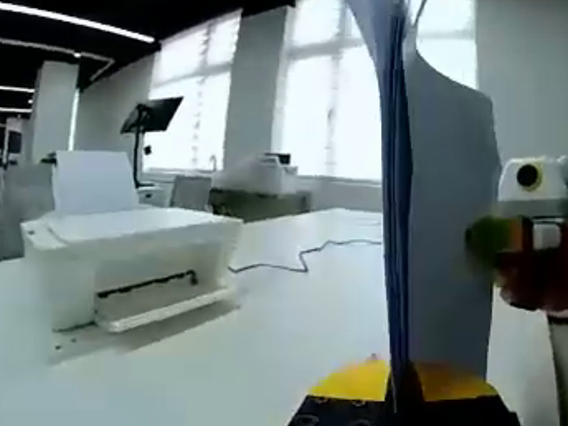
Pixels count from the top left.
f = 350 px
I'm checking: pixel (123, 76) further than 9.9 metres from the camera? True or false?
false

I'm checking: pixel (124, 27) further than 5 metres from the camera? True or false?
false

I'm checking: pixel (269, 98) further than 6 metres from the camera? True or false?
false

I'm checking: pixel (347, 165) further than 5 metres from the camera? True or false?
false

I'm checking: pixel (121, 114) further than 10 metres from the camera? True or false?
false

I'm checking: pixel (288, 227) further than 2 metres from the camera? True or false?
false

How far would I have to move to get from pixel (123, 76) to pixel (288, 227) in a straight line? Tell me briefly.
My estimate is 4.95 metres.

